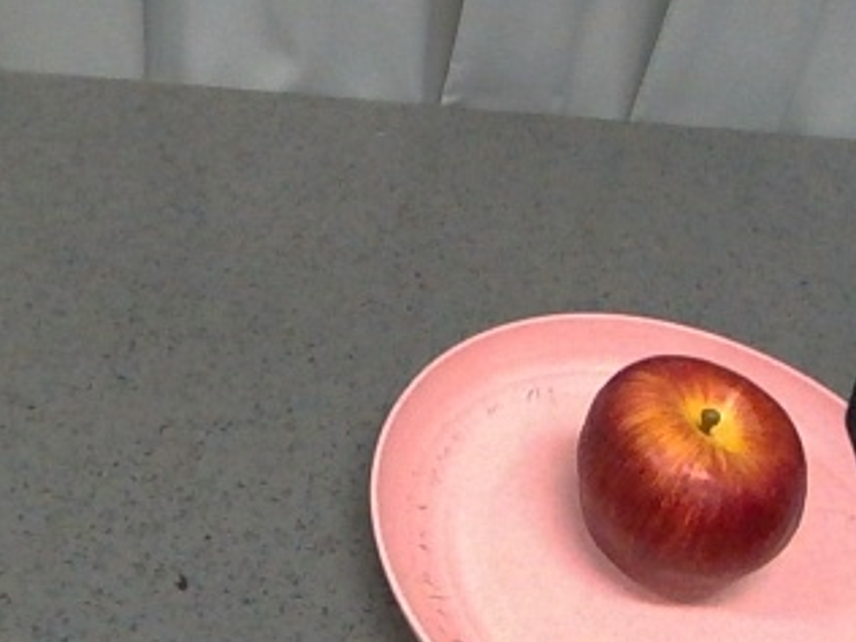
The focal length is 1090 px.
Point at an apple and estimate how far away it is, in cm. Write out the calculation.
Location: (692, 472)
Endpoints: (636, 581), (739, 375)
Size in pixels = sqrt((739 - 636)**2 + (581 - 375)**2) = 230 px
Physical size ~ 8.4 cm
Distance = focal length * physical size / size in pixels = 1090 * 8.4 / 230 = 39.8 cm
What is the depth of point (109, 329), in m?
0.531
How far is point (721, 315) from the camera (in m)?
0.561
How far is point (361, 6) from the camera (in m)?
0.700
